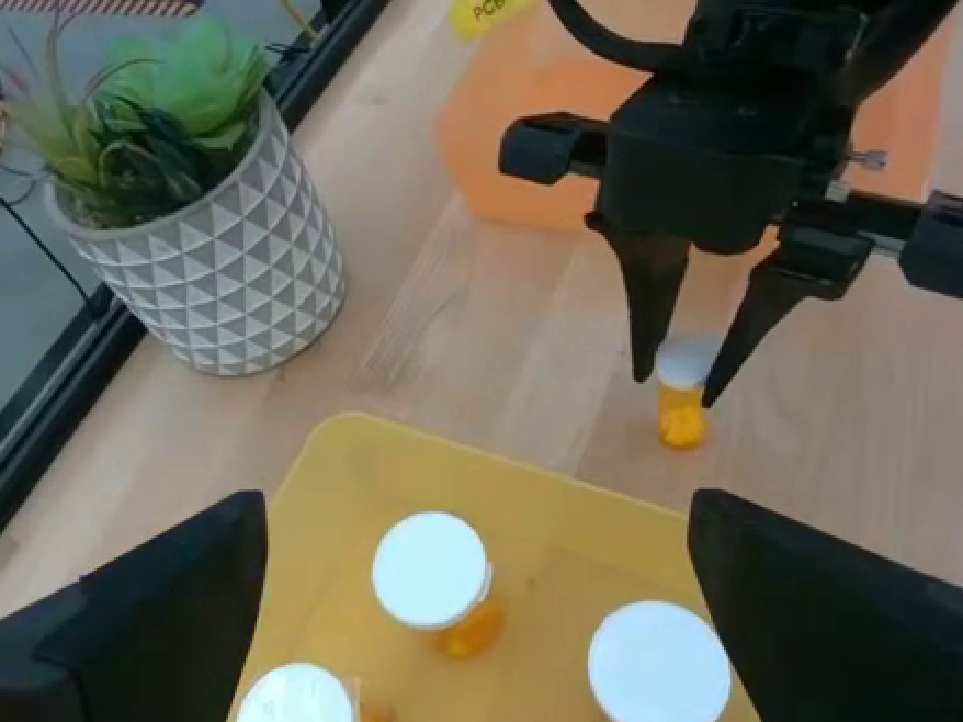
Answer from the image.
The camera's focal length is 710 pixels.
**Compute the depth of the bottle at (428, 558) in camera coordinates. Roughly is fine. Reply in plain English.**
The distance between the lens and the bottle at (428, 558) is 270 millimeters.

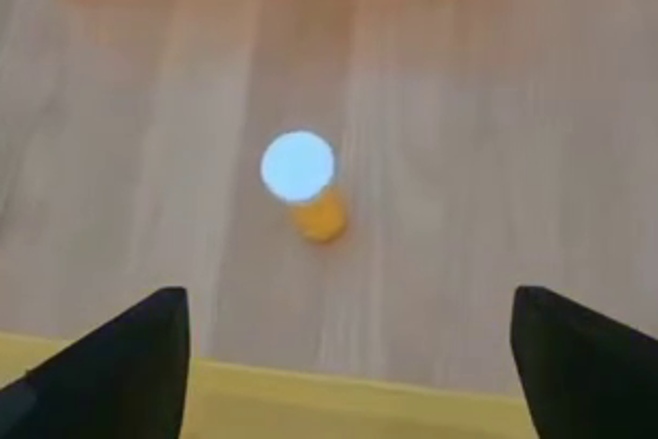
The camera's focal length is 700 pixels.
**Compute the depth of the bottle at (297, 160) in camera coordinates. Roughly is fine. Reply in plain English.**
The distance between the lens and the bottle at (297, 160) is 248 millimeters.

